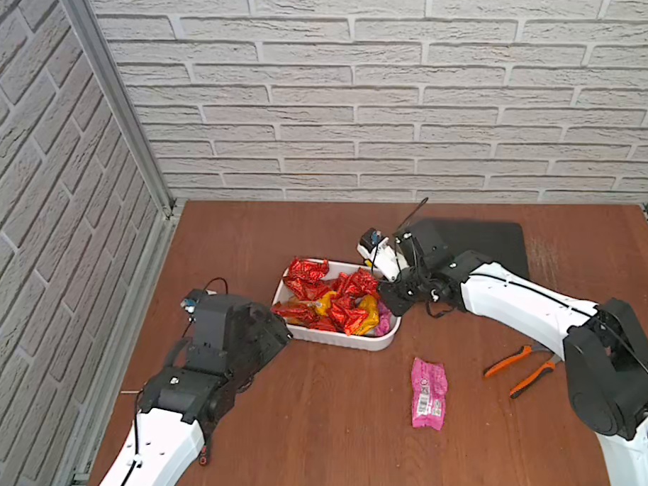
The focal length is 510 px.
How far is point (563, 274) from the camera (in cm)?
111.2
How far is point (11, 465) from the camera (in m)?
0.763
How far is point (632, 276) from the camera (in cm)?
110.8
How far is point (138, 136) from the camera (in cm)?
109.5
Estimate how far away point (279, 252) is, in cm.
113.4
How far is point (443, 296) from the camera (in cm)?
71.4
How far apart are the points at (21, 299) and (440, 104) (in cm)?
81.6
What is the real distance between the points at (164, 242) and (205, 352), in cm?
67.3
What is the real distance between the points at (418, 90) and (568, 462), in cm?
74.6
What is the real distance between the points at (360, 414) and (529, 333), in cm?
40.2
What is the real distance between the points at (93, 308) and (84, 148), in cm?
29.8
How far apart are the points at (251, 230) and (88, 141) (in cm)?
36.9
